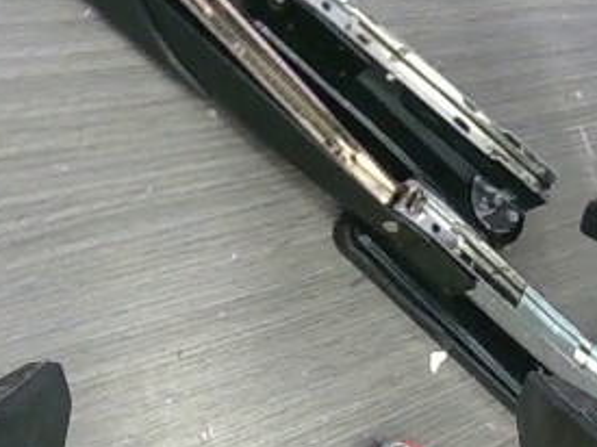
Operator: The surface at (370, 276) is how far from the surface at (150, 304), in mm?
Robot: 91 mm
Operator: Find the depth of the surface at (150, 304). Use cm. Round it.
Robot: 28 cm
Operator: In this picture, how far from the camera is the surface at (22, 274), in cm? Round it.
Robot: 26 cm
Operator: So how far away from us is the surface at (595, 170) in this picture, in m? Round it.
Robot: 0.42 m
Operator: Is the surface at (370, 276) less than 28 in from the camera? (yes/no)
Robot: yes
